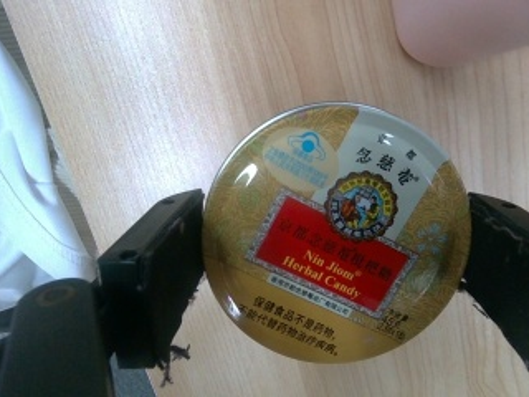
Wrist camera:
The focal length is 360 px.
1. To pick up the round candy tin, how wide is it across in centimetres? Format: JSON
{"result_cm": 6.4}
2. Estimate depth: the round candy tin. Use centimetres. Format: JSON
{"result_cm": 8.3}
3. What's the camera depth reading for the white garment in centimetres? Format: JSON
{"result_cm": 22.7}
